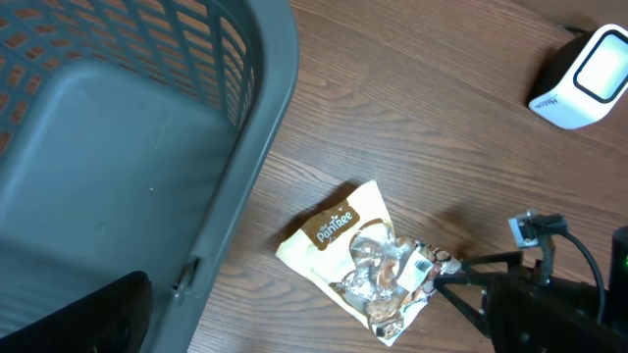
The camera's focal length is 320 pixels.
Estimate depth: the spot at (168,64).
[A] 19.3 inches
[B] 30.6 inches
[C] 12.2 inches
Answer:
C
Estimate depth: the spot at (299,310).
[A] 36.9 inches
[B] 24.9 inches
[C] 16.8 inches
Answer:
C
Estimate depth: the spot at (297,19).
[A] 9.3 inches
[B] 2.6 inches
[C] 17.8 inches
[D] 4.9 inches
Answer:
C
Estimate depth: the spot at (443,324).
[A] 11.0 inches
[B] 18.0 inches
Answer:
B
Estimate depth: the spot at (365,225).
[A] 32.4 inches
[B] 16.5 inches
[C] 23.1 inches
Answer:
B
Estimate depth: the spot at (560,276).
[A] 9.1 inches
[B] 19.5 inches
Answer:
B
